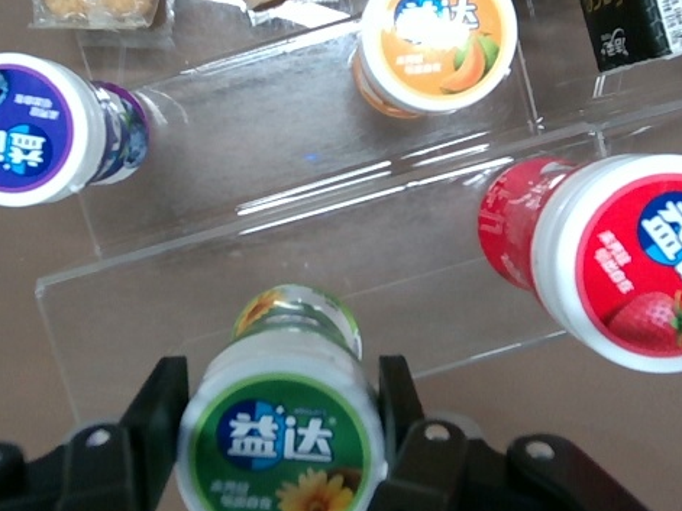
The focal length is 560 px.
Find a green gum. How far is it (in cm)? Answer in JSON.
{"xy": [278, 439], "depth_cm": 13.2}
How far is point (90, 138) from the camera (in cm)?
20.0
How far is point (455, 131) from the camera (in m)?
0.364
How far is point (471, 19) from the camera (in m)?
0.193
